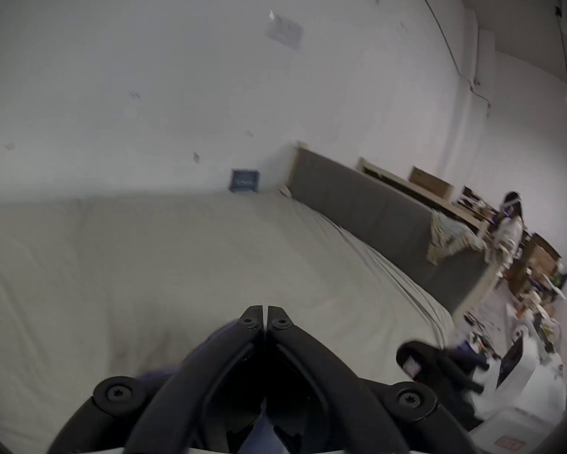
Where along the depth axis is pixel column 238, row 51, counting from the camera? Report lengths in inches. Approximately 30.5 inches.
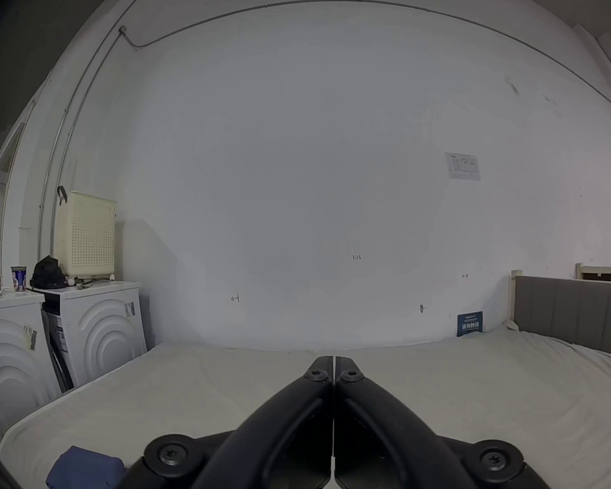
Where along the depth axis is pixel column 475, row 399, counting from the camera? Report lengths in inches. Approximately 18.3 inches.
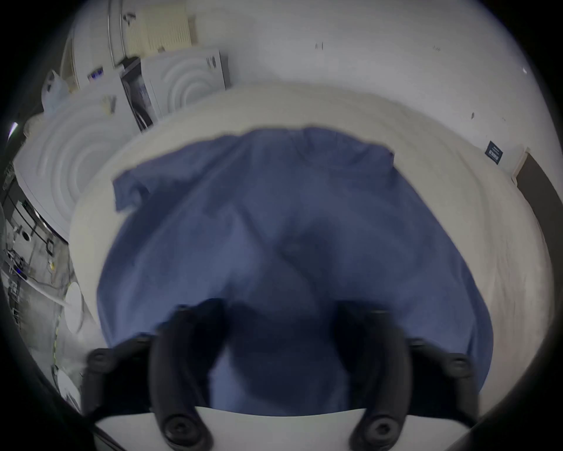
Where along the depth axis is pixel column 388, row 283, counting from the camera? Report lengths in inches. Approximately 4.4 inches.
